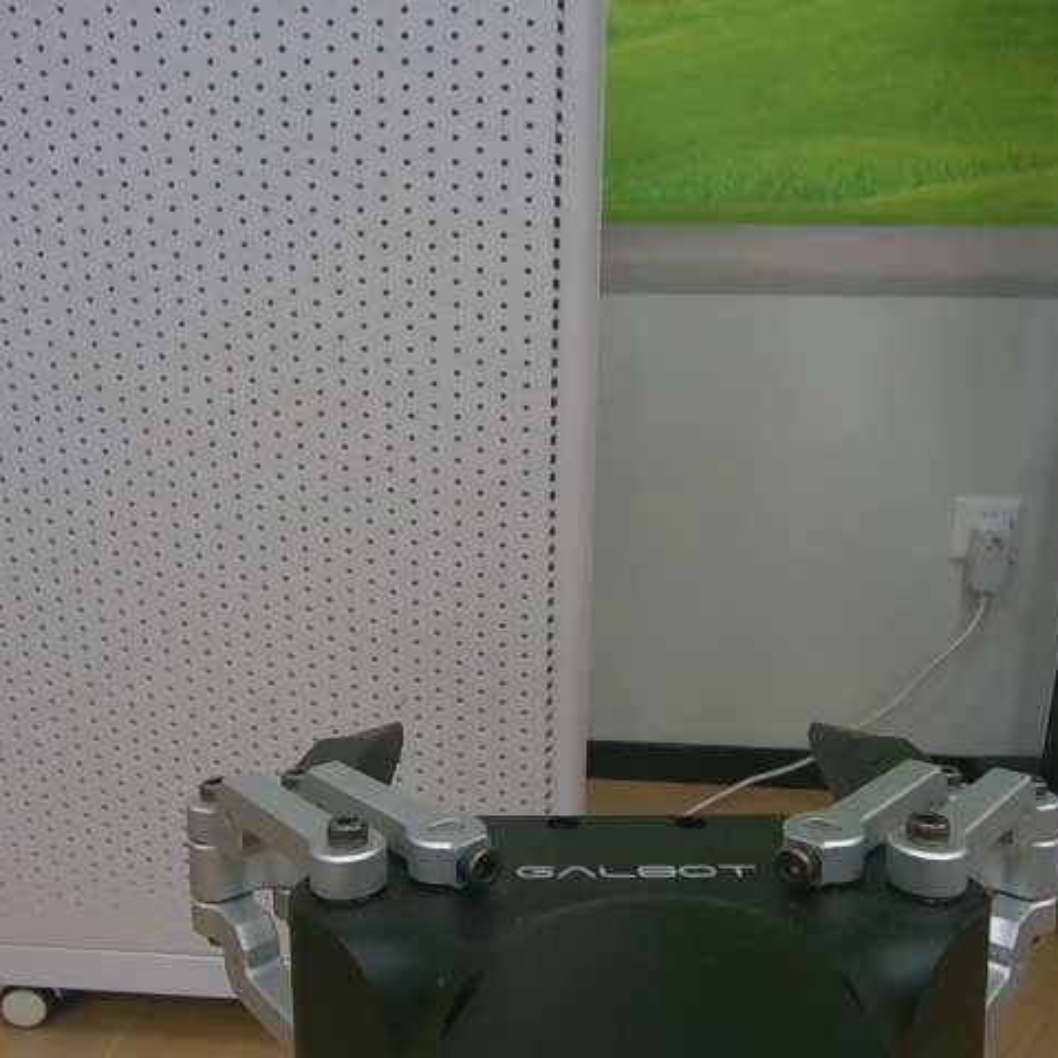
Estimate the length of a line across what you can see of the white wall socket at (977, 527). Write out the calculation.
Real span: about 7.9 cm
Opposite edges: (953, 527), (1015, 527)
Span in pixels = 1015 - 953 = 62 px
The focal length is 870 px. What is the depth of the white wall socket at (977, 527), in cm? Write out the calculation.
Depth = focal length * real span / span in pixels = 870 * 7.9 / 62 = 110.9 cm
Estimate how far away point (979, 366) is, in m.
1.110
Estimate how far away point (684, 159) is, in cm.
107.5
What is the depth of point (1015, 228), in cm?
106.7
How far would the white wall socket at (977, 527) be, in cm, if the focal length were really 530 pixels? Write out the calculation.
Depth = focal length * real span / span in pixels = 530 * 7.9 / 62 = 67.5 cm
